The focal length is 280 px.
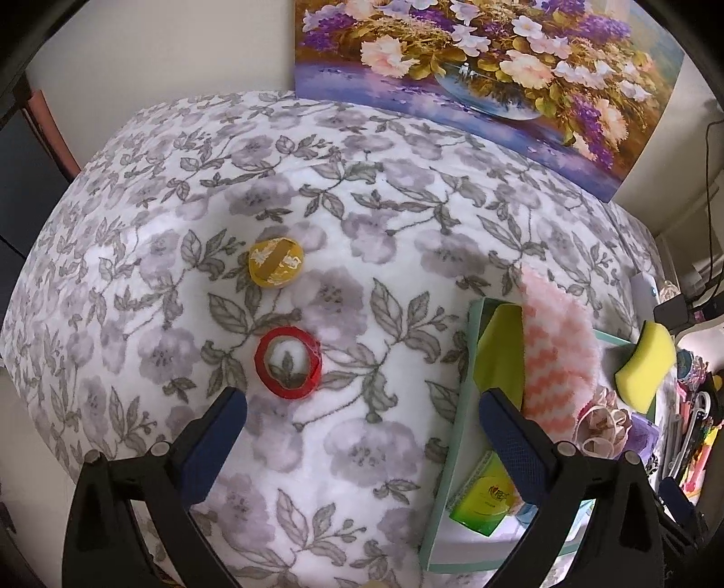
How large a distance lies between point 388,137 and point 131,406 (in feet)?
1.441

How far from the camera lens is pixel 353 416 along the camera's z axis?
0.203 meters

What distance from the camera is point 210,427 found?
0.076 metres

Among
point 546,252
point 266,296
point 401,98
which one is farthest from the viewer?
point 401,98

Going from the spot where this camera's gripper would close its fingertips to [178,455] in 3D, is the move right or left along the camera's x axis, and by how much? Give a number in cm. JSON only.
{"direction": "left", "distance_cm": 5.3}

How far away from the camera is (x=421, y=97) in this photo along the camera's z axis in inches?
12.57

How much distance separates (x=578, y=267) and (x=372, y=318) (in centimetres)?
27.2

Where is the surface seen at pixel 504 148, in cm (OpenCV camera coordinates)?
(22.5, -25.4, 33.9)

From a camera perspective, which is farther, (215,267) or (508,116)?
(508,116)

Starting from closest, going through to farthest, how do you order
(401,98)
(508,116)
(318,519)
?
1. (318,519)
2. (508,116)
3. (401,98)

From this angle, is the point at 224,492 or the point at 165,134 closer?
the point at 224,492

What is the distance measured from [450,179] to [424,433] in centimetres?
26.6

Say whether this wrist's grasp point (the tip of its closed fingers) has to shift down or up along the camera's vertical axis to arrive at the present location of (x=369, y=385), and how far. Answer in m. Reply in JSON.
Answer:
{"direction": "down", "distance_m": 0.024}

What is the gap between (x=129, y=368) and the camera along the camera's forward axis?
20.0 cm

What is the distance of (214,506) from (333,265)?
0.242 metres

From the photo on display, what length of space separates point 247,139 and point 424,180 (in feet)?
0.839

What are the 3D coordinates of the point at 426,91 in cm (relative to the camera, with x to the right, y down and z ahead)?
(9.7, -32.5, 30.9)

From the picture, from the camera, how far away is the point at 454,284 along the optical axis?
24.7 centimetres

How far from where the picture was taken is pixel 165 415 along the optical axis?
0.190m

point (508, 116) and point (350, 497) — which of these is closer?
point (350, 497)

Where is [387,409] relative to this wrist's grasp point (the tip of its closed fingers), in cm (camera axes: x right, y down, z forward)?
(2.1, 4.2, 7.6)

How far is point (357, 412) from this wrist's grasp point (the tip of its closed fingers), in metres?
0.086

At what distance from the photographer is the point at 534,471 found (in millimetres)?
62

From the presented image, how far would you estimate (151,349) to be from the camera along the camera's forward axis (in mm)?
210

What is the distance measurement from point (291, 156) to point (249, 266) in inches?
6.76

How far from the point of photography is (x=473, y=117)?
32.0cm

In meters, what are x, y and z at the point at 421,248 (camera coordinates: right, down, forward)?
(0.058, -0.060, 0.259)
